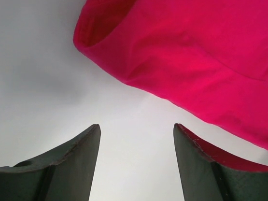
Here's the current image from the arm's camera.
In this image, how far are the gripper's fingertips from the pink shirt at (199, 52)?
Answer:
Approximately 3.8 in.
